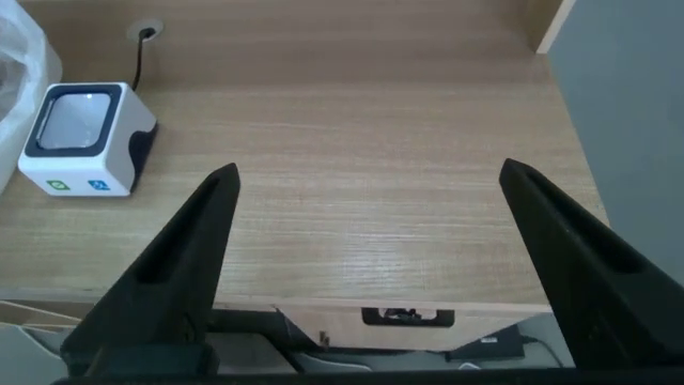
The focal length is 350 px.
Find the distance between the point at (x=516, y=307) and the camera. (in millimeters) 296 mm.
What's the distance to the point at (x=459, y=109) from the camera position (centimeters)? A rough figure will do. 40 cm.
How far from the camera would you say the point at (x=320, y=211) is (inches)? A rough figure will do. 13 in.
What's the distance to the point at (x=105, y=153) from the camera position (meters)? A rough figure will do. 0.33 m.
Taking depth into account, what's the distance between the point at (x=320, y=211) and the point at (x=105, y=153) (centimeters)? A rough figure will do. 21 cm.
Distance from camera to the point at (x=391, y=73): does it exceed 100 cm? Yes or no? No.
